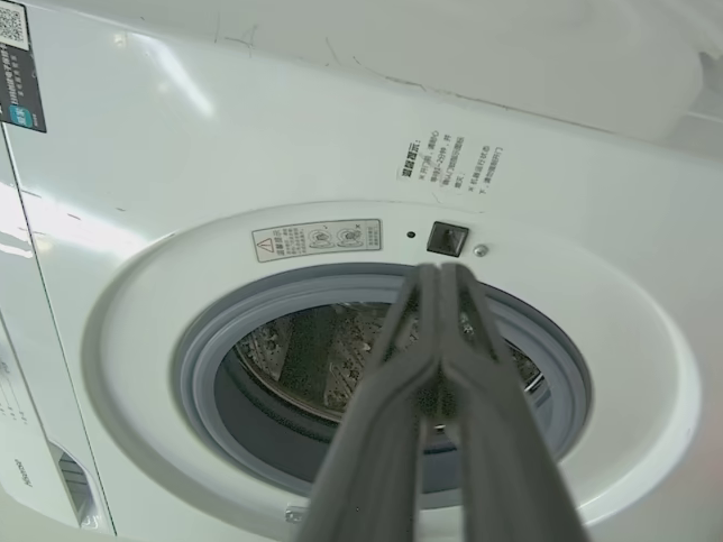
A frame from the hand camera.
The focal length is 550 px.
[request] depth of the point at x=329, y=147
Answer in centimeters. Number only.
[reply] 28.0
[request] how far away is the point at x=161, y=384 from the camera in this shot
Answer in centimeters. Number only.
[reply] 47.4
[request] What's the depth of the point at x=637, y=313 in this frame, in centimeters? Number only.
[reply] 36.1
